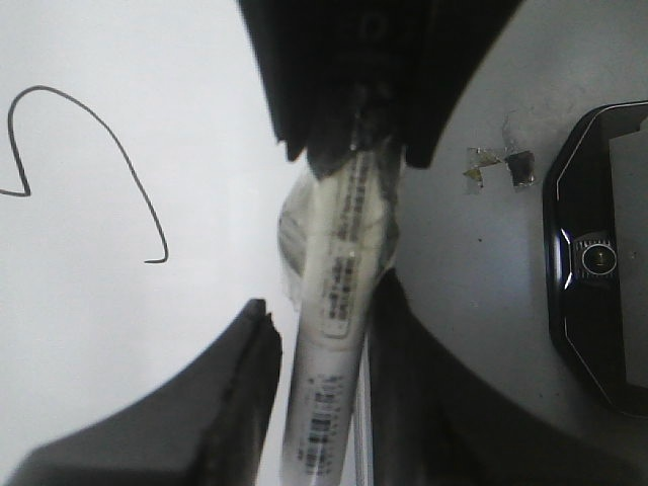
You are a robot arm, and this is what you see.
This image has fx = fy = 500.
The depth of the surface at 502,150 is 106.6 centimeters.
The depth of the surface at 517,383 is 101.5 centimeters.
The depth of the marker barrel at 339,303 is 10.4 centimeters.
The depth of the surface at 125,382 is 30.0 centimeters.
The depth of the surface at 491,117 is 108.0 centimeters.
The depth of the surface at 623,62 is 100.0 centimeters.
